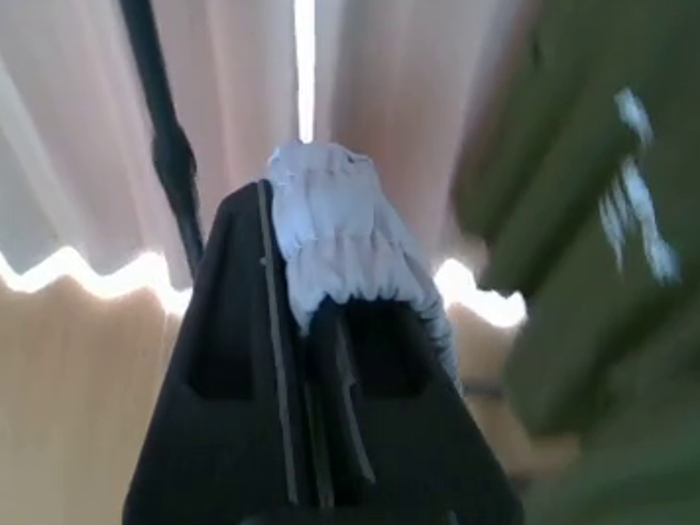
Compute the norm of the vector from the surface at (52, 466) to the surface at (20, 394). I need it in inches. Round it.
6 in
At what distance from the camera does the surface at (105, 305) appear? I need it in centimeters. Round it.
128 cm
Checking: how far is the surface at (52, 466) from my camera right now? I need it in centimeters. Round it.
114 cm
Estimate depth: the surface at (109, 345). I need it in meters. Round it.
1.25 m
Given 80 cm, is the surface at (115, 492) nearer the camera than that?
Nope
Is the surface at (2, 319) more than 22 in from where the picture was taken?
Yep
